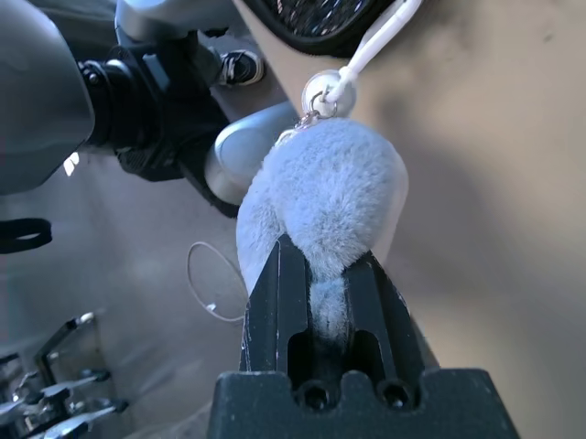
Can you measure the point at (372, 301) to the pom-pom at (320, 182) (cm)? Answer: 3.7 cm.
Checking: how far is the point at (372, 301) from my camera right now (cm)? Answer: 8.4 cm.
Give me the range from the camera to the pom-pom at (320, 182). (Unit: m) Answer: 0.103 m.
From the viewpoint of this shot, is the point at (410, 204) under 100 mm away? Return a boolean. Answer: False
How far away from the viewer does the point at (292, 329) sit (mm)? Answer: 75 mm.
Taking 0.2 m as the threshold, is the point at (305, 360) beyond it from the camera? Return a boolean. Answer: False
